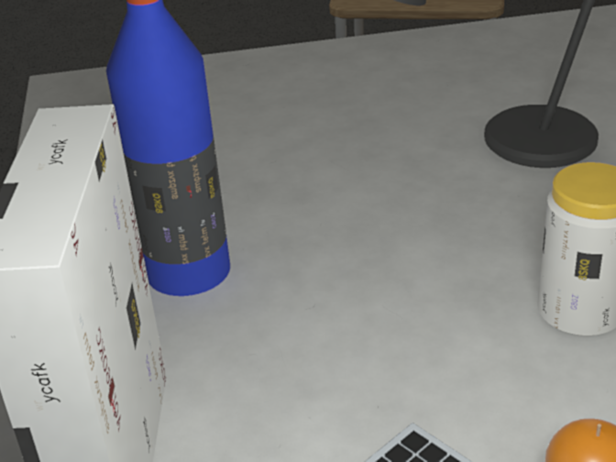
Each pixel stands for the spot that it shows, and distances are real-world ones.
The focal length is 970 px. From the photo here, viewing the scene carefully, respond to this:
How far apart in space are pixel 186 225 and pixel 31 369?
1.124ft

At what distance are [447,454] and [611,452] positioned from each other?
13.0cm

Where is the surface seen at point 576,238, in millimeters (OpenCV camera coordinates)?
(229, 7, 831)

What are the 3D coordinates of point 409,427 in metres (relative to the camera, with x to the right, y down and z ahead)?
(0.083, 0.160, 0.794)

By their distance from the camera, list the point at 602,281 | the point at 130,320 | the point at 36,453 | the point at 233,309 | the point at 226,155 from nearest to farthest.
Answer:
1. the point at 36,453
2. the point at 130,320
3. the point at 602,281
4. the point at 233,309
5. the point at 226,155

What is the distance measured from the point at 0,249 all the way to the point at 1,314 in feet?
0.13

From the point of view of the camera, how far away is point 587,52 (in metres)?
1.38

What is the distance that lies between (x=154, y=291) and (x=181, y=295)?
0.103 ft

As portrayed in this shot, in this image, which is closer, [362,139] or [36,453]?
[36,453]

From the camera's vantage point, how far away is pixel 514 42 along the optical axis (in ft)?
4.67

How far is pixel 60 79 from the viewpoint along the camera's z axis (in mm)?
1413

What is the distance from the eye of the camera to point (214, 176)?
0.93 m

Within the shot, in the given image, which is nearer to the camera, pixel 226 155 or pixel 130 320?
pixel 130 320

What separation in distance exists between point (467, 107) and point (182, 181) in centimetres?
50.1

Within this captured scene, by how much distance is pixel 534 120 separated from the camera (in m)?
1.19

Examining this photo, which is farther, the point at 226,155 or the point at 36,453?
the point at 226,155

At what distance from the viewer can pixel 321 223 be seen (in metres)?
1.07

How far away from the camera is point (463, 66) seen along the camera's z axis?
4.491 ft

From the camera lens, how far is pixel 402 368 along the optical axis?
2.863 ft

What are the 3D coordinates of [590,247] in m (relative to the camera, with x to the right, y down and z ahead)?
(0.241, 0.014, 0.829)

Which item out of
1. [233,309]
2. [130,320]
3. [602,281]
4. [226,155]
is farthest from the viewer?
[226,155]

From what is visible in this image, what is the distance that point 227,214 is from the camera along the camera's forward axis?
1.09 meters

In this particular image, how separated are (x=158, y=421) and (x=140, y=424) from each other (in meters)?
0.07
